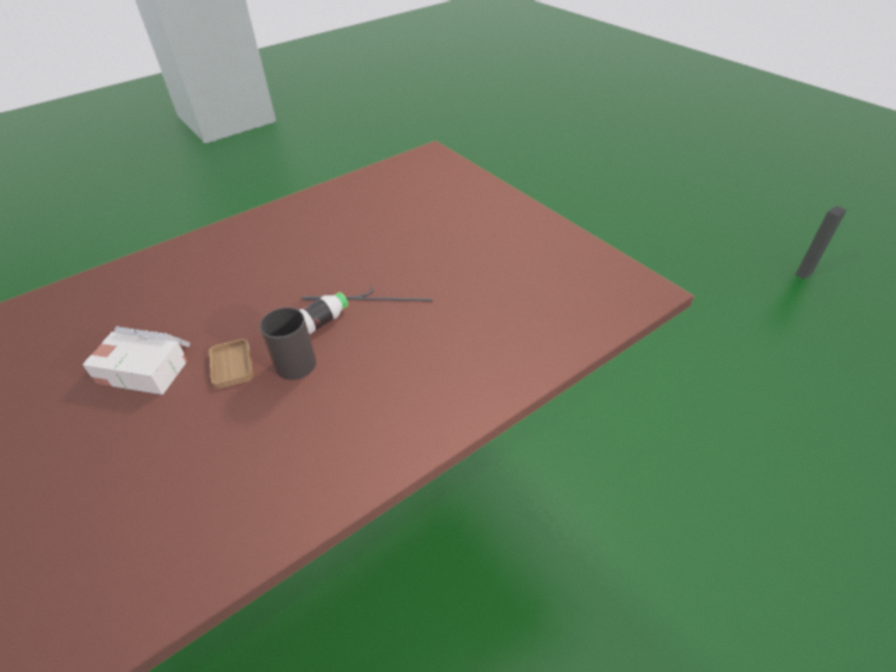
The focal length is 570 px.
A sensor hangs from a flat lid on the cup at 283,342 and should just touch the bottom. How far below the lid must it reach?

103 millimetres

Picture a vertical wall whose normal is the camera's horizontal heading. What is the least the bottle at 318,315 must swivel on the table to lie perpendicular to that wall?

48°

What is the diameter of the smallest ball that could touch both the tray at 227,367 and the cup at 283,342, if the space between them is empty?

38 millimetres

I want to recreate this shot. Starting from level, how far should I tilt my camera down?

45°

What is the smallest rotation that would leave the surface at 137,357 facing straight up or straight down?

0°

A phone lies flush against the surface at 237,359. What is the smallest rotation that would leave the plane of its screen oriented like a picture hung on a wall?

90°

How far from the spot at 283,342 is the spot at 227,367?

160 millimetres

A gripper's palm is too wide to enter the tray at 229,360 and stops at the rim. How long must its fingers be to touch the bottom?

10 millimetres

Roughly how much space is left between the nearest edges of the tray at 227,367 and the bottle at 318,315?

93 millimetres

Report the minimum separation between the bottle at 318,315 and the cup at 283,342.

28 millimetres

